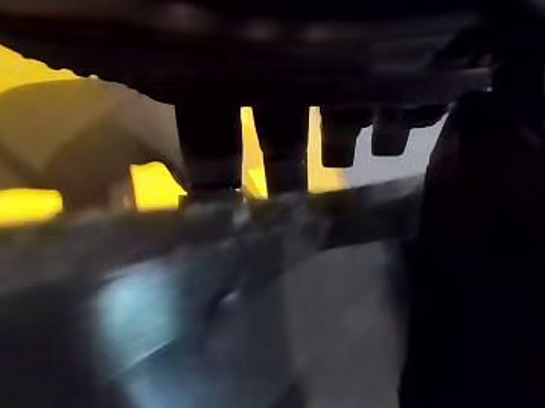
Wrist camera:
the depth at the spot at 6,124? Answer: 10.5 cm
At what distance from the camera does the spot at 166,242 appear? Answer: 8.0 cm
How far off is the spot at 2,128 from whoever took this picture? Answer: 10.4 cm
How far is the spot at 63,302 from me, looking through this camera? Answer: 7.1 cm
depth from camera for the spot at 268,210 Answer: 9.4 cm
